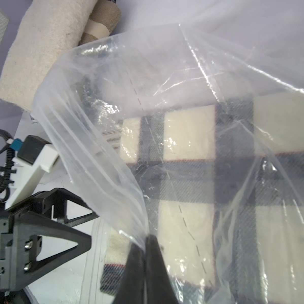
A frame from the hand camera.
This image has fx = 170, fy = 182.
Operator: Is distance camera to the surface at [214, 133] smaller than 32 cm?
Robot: Yes.
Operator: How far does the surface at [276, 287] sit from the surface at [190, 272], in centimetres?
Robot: 8.8 cm.
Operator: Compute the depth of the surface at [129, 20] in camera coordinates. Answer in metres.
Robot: 0.411 m.
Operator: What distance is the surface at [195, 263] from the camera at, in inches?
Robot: 8.6 in.
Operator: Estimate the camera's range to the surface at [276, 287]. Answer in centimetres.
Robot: 18.0 cm.
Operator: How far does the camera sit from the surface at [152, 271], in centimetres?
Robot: 7.0 cm.
